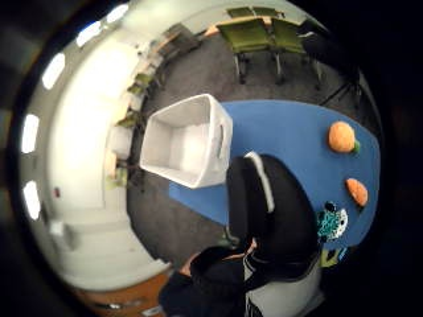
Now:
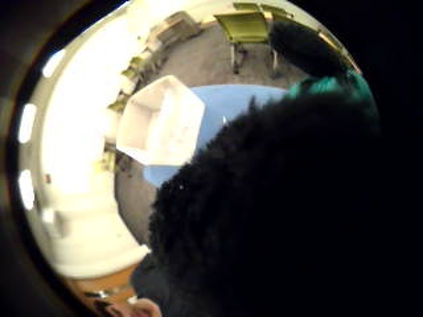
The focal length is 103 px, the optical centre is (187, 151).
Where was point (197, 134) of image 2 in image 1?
[228, 150]
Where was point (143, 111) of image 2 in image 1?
[165, 128]
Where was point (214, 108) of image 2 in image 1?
[241, 125]
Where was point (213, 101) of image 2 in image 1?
[239, 117]
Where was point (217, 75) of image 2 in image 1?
[224, 87]
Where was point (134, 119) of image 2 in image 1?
[156, 137]
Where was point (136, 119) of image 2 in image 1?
[159, 137]
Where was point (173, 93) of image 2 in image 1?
[213, 114]
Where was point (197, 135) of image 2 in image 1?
[228, 152]
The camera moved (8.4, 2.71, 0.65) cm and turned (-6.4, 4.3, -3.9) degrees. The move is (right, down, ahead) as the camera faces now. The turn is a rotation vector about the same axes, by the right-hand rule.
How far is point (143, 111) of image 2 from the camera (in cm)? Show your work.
Match in image 1: (165, 128)
Lens distortion: too large to triangulate
Depth by eye ≈ 48.3 cm
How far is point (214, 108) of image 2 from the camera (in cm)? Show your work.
Match in image 1: (241, 125)
Lens distortion: too large to triangulate
Depth by eye ≈ 31.9 cm
